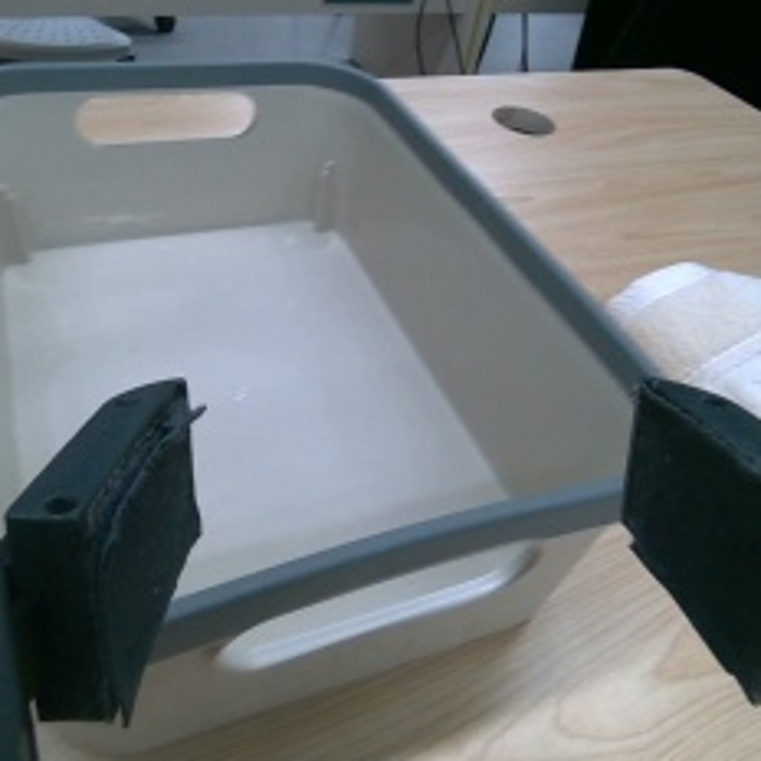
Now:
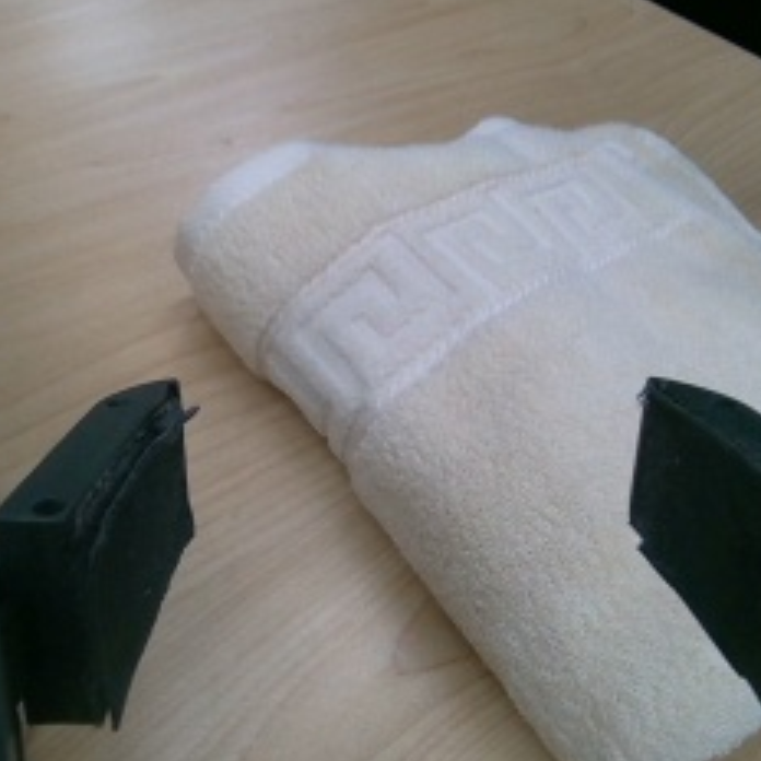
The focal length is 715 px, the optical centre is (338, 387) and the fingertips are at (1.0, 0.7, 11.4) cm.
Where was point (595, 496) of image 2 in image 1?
out of view
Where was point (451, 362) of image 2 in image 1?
out of view
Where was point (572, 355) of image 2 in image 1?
out of view
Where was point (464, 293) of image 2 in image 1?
out of view
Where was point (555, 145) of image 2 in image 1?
out of view
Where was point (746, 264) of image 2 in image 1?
out of view
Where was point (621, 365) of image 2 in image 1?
out of view
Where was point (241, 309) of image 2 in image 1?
[664, 365]
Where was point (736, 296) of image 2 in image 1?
out of view
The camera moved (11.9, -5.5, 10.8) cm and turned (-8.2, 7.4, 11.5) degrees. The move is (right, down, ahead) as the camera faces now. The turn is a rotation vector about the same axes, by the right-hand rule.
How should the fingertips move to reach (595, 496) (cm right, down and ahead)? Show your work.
Match in image 1: out of view, so can't triangulate
Depth by eye ≈ 15.8 cm
Right of the camera = (x − centre x) × depth ÷ focal length = (595 − 338) × 15.8 ÷ 715 = 5.7 cm
Down from the camera = (y − centre y) × depth ÷ focal length = (496 − 387) × 15.8 ÷ 715 = 2.4 cm
Offset = (right, down, depth) − fingertips = (5.7, 2.4, 15.8) − (1.0, 0.7, 11.4) = (4.7, 1.7, 4.4) cm
If I closed now, would that point be between the fingertips? no
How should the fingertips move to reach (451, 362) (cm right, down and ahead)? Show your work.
Match in image 1: out of view, so can't triangulate
Depth by eye ≈ 18.2 cm
Right of the camera = (x − centre x) × depth ÷ focal length = (451 − 338) × 18.2 ÷ 715 = 2.9 cm
Down from the camera = (y − centre y) × depth ÷ focal length = (362 − 387) × 18.2 ÷ 715 = -0.6 cm
Offset = (right, down, depth) − fingertips = (2.9, -0.6, 18.2) − (1.0, 0.7, 11.4) = (1.9, -1.3, 6.8) cm
If I closed now, would that point be between the fingertips? no
